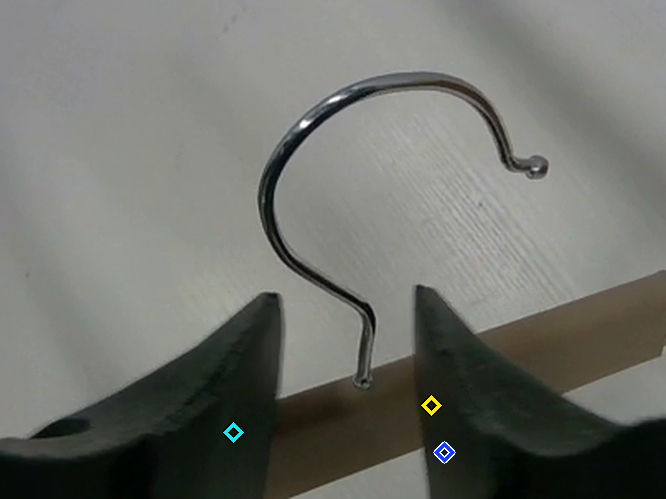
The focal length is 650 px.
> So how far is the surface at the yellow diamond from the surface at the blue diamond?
0.6 in
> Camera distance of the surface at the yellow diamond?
4.2 in
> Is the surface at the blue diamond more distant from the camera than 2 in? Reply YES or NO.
YES
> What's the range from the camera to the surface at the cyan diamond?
3.8 in
